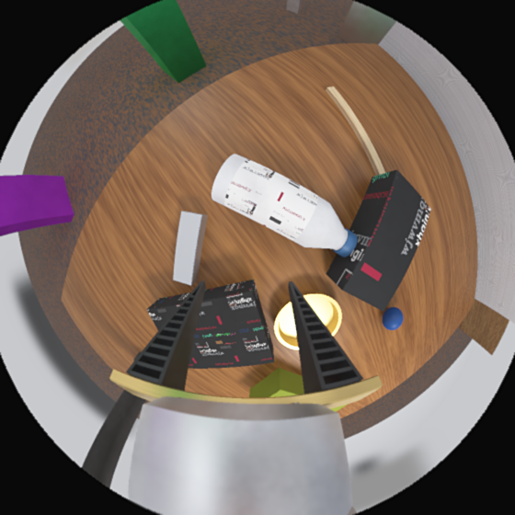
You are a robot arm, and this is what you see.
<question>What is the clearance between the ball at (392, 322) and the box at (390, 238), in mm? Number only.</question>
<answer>58</answer>
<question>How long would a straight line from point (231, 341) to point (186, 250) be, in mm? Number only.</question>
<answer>129</answer>
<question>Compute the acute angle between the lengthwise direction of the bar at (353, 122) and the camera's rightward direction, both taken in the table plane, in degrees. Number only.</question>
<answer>64</answer>
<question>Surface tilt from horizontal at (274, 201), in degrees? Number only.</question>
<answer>8</answer>
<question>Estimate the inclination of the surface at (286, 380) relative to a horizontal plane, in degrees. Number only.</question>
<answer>90</answer>
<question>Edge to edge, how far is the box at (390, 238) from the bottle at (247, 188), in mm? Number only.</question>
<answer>5</answer>
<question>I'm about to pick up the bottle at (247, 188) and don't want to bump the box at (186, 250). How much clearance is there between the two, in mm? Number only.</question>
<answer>22</answer>
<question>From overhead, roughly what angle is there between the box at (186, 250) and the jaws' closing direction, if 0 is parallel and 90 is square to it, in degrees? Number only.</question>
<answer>77</answer>
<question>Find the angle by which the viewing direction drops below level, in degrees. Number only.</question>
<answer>76</answer>
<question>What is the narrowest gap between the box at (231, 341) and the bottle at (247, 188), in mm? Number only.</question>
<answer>68</answer>
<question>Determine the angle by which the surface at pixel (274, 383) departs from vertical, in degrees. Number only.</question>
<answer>0</answer>
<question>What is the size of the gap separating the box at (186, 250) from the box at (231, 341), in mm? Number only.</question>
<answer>16</answer>
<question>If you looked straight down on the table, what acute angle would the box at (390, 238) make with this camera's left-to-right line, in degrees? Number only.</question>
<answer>64</answer>
